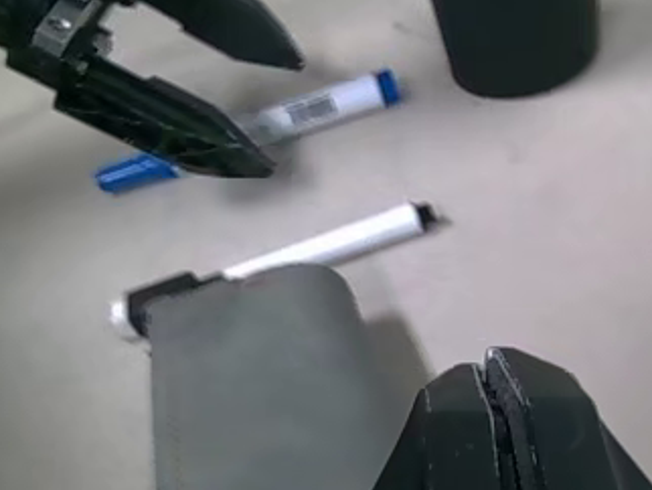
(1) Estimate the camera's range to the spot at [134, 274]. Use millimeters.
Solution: 306mm
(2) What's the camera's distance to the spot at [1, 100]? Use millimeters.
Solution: 477mm
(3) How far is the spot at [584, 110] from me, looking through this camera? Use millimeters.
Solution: 296mm
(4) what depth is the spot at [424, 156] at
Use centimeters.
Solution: 30.6cm
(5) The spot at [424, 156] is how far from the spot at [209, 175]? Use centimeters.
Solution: 8.2cm
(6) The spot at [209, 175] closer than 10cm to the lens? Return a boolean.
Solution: False
